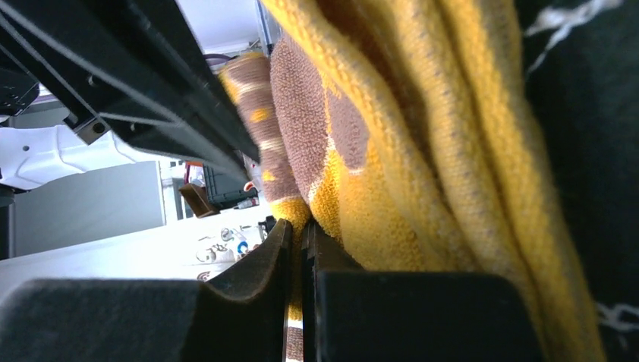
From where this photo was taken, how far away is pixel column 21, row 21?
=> 0.111 metres
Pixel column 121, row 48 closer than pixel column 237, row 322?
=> no
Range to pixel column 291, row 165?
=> 0.138 metres
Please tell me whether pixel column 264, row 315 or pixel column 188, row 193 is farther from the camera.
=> pixel column 188, row 193
